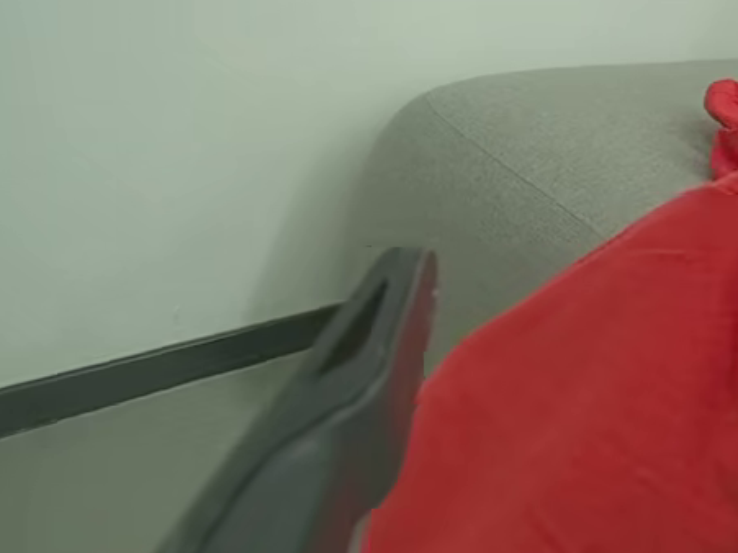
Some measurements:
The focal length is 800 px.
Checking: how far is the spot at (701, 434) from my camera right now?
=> 6.0 in.
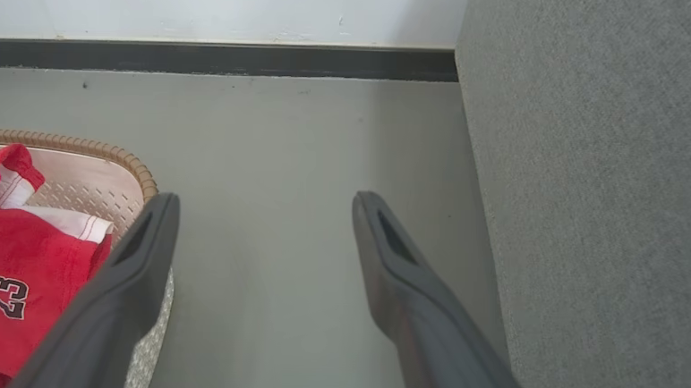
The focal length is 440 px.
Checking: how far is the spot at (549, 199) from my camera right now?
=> 9.1 in.
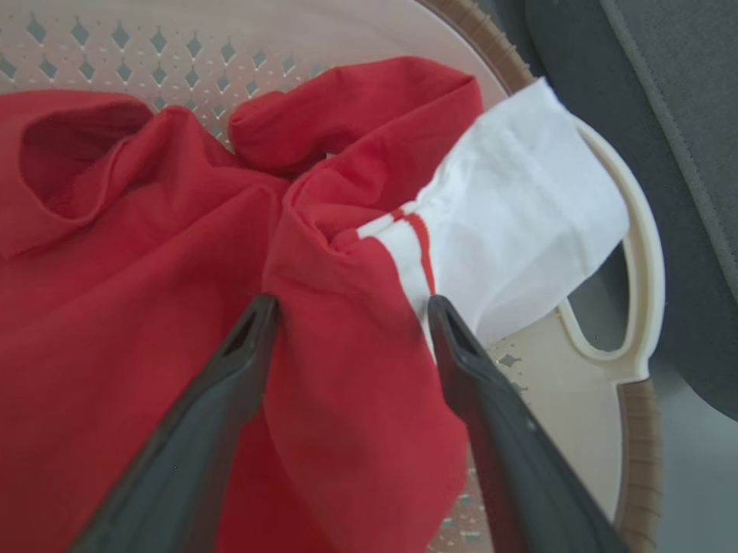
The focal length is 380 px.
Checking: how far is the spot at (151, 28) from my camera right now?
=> 5.0 in.
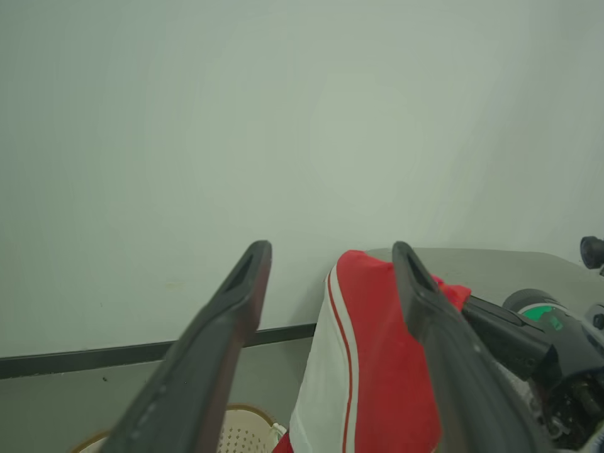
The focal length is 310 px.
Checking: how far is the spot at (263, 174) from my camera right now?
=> 25.2 in.
